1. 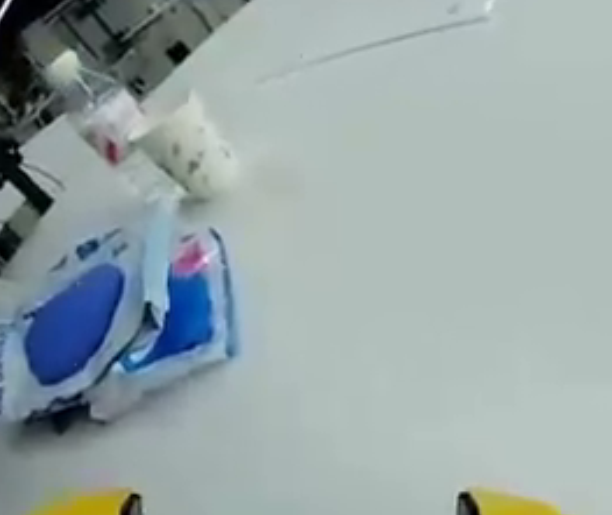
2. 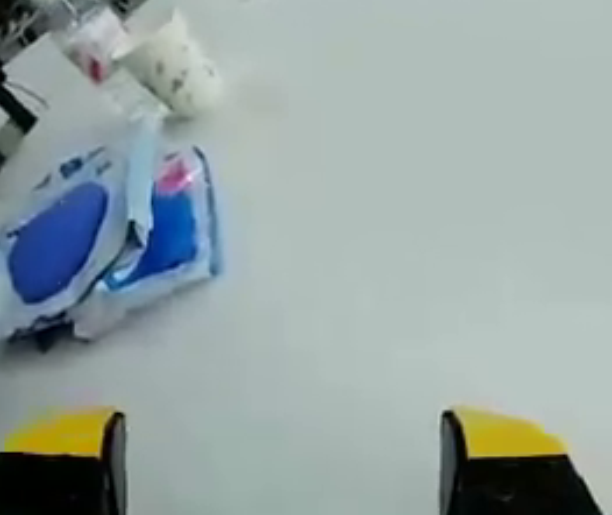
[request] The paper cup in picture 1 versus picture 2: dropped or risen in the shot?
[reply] dropped
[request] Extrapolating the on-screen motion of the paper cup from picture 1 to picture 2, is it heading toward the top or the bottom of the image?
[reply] the top
